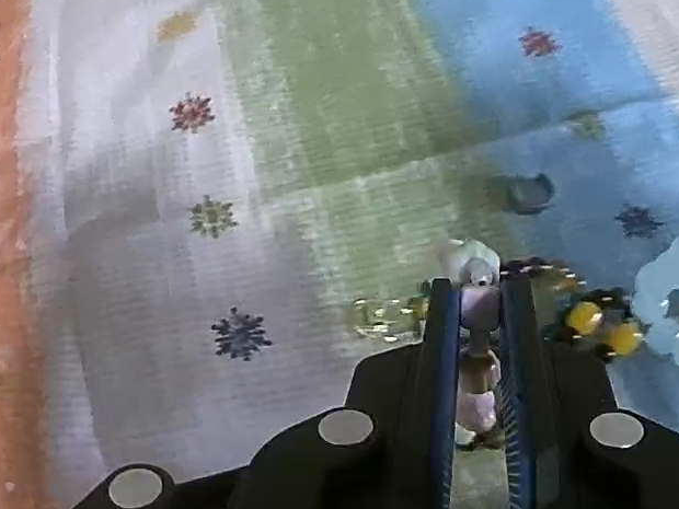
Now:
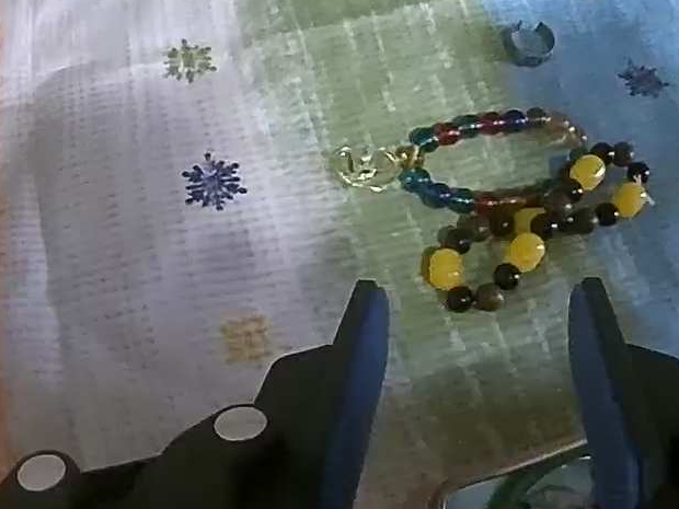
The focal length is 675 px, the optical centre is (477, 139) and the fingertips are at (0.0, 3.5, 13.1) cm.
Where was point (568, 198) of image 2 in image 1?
[567, 343]
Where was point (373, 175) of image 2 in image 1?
[386, 326]
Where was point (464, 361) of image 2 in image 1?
[474, 494]
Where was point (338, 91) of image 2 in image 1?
[353, 245]
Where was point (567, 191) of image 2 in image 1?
[566, 336]
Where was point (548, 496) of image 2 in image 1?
out of view
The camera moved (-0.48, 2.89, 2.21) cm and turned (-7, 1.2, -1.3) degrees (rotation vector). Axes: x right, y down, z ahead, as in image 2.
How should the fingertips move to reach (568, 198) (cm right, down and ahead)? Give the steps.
Same point in image 1: (567, 343)
Lens distortion: too large to triangulate
Estimated depth: about 25.2 cm
Right of the camera = (x - centre x) * depth / focal length = (568 - 477) * 25.2 / 675 = 3.4 cm
Down from the camera = (y - centre y) * depth / focal length = (198 - 139) * 25.2 / 675 = 2.2 cm
From the fingertips = (right, down, depth) - fingertips = (3.4, 2.2, 25.2) - (0.0, 3.5, 13.1) = (3.4, -1.3, 12.1) cm
Is that point where the fingertips would close? no
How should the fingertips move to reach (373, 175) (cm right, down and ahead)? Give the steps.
Same point in image 1: (386, 326)
Lens distortion: too large to triangulate
Estimated depth: about 25.0 cm
Right of the camera = (x - centre x) * depth / focal length = (373 - 477) * 25.0 / 675 = -3.9 cm
Down from the camera = (y - centre y) * depth / focal length = (175 - 139) * 25.0 / 675 = 1.3 cm
From the fingertips = (right, down, depth) - fingertips = (-3.9, 1.3, 25.0) - (0.0, 3.5, 13.1) = (-3.9, -2.2, 11.9) cm
Is that point where the fingertips would close? no
